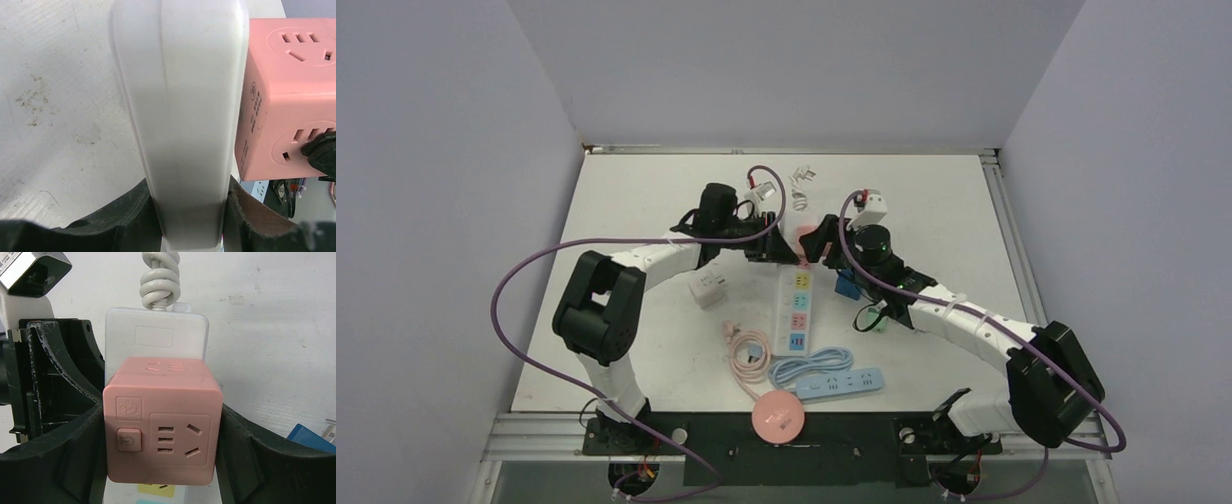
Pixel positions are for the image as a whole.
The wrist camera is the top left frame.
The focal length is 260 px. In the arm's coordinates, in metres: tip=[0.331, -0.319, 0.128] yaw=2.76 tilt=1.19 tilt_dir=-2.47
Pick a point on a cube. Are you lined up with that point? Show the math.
Cube: at (313, 88)
Where the gripper would land, going straight down: (93, 167)
Gap right in the picture ≈ -0.018 m (measured parallel to the ground, though from here the point appears right of the landing spot)
Gap up in the picture ≈ 0.035 m
Picture right, in the arm's axes = (cos(yaw), sin(yaw)) = (cos(2.76), sin(2.76)) = (-0.928, 0.372)
Picture up, in the arm's axes = (-sin(yaw), cos(yaw)) = (-0.372, -0.928)
Move = gap right * picture right + gap up * picture up = -0.018 * (-0.928, 0.372) + 0.035 * (-0.372, -0.928) = (0.004, -0.039) m
Target = tip + move = (0.331, -0.319) + (0.004, -0.039) = (0.335, -0.358) m
Length of the move = sqrt(0.004^2 + (-0.039)^2) = 0.039 m
Lined up (within 0.02 m)? 0.039 >= 0.02, so no
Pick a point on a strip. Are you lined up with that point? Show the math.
Strip: at (180, 118)
Where the gripper would land, going straight down: (93, 167)
Gap right in the picture ≈ -0.066 m (measured parallel to the ground, though from here the point appears right of the landing spot)
Gap up in the picture ≈ 0.020 m
Picture right, in the arm's axes = (cos(yaw), sin(yaw)) = (cos(2.76), sin(2.76)) = (-0.928, 0.372)
Picture up, in the arm's axes = (-sin(yaw), cos(yaw)) = (-0.372, -0.928)
Move = gap right * picture right + gap up * picture up = -0.066 * (-0.928, 0.372) + 0.020 * (-0.372, -0.928) = (0.054, -0.043) m
Target = tip + move = (0.331, -0.319) + (0.054, -0.043) = (0.385, -0.362) m
Length of the move = sqrt(0.054^2 + (-0.043)^2) = 0.069 m
Lined up (within 0.02 m)? 0.069 >= 0.02, so no
